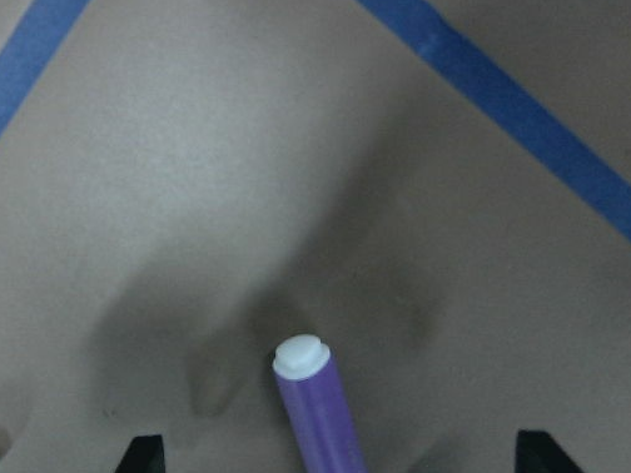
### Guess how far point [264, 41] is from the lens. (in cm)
~13.4 centimeters

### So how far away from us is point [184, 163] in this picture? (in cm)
~14.1 centimeters

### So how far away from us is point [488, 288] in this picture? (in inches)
~6.1 inches

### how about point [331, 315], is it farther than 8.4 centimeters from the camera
Yes

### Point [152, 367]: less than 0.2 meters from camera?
Yes

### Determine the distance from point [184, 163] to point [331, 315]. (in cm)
~5.5 centimeters

